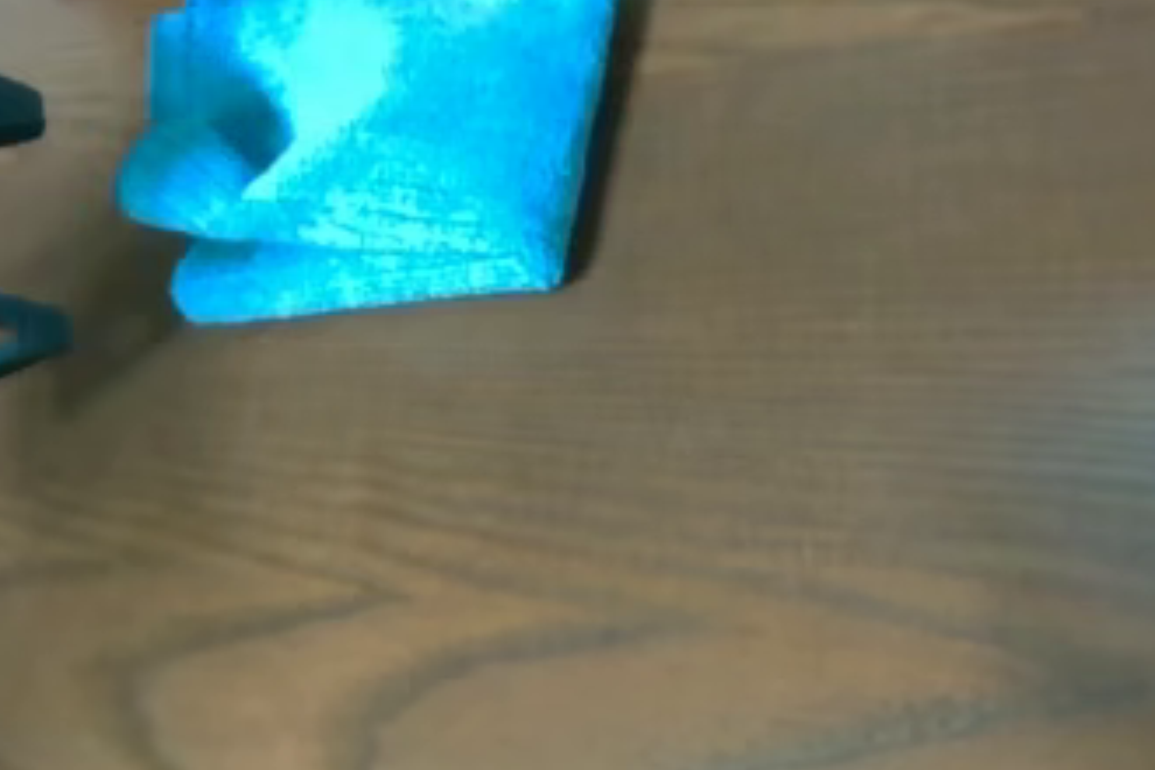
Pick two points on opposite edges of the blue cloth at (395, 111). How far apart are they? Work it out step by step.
Actual span ≈ 14.3 cm
Edges: (149, 119), (593, 105)
Apparent span = √((593 − 149)² + (119 − 105)²) = 444 px
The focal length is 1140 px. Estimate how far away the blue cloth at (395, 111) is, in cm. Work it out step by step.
Distance from the camera = focal length × actual span ÷ apparent span = 1140 × 14.3 ÷ 444 = 36.7 cm
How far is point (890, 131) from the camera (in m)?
0.31
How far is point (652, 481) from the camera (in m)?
0.30
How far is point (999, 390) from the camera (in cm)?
26.7
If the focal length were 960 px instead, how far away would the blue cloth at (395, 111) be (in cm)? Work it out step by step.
Distance from the camera = focal length × actual span ÷ apparent span = 960 × 14.3 ÷ 444 = 30.9 cm
